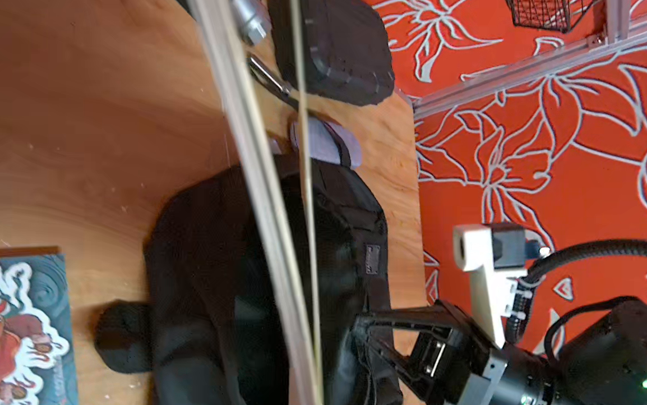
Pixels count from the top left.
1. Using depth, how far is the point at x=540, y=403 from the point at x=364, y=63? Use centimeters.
47.8 cm
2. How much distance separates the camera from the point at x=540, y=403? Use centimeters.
28.3 cm
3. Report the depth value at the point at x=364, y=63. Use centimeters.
60.4 cm
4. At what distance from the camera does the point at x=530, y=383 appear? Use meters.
0.286 m
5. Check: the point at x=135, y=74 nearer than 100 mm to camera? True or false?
False
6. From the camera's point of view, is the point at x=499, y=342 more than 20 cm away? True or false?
True
